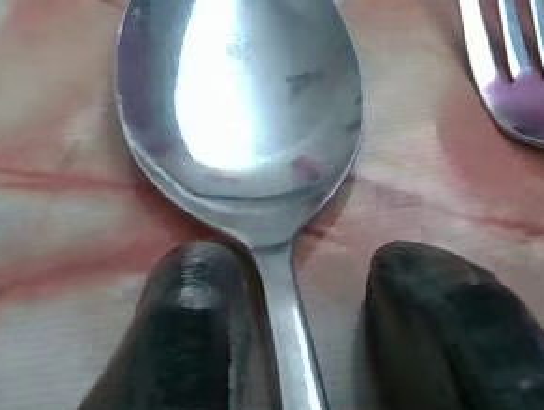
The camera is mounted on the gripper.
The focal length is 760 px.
Q1. Which has the larger distance to the camera, the point at (229,124) or the point at (451,272)?
A1. point at (229,124)

Q2. Along the viewing direction, how far away is the point at (356,356) (cm)?
A2. 10.5

Q3. How far is the point at (357,77) from where the picture was taken (cm)?
A3. 13.5

Q4. what depth is the point at (494,10) at
(Unit: cm)
A4. 15.4

Q5. What depth does the camera see the point at (520,49) at (cm)?
A5. 14.3

